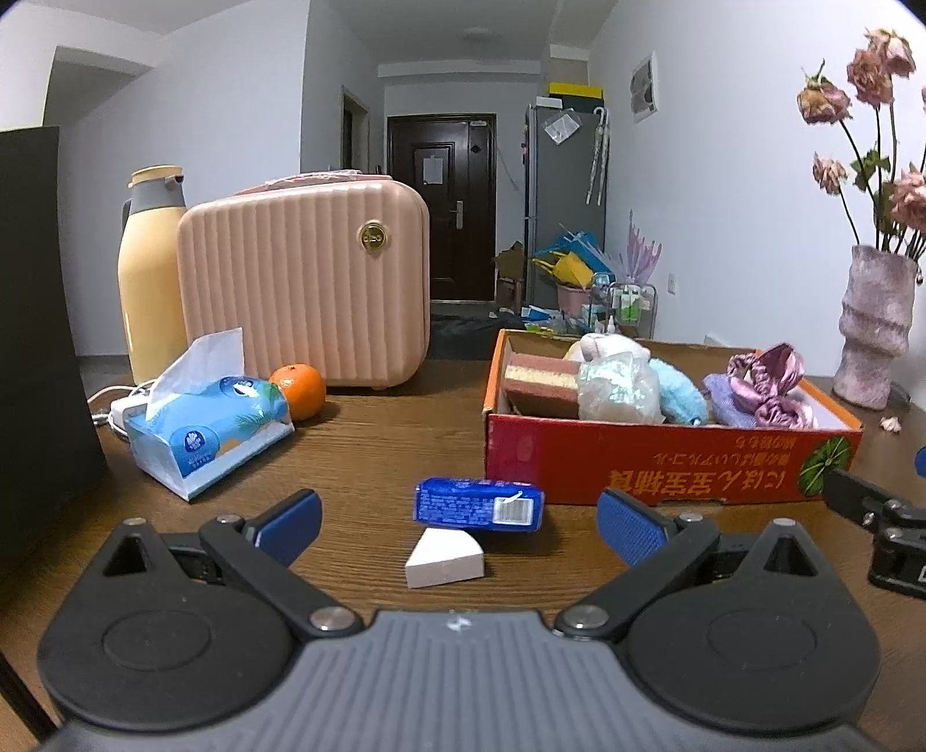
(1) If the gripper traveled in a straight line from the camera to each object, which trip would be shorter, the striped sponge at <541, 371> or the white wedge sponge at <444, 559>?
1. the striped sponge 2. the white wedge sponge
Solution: 2.
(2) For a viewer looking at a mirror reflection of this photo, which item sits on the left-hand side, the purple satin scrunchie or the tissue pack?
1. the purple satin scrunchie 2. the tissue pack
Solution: 1.
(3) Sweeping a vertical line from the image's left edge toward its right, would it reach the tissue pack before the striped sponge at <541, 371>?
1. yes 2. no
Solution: 1.
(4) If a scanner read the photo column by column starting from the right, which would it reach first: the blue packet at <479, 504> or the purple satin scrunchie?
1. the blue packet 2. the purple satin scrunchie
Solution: 2.
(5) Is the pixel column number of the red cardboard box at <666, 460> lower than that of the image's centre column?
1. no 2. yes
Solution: 1.
